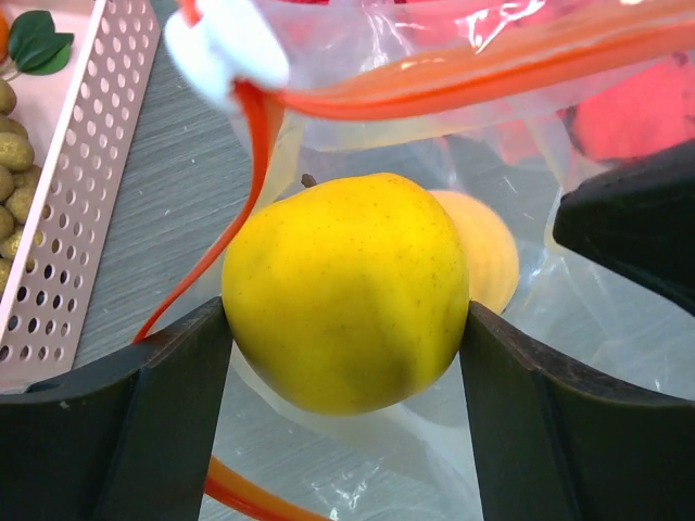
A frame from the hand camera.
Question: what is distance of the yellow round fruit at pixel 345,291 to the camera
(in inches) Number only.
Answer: 4.3

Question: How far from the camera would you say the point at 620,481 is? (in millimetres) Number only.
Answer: 62

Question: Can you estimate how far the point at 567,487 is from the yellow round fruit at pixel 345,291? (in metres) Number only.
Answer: 0.062

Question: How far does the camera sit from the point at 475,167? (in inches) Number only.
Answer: 12.6

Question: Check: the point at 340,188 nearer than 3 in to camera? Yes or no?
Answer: no

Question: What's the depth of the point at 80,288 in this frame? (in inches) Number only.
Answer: 10.4

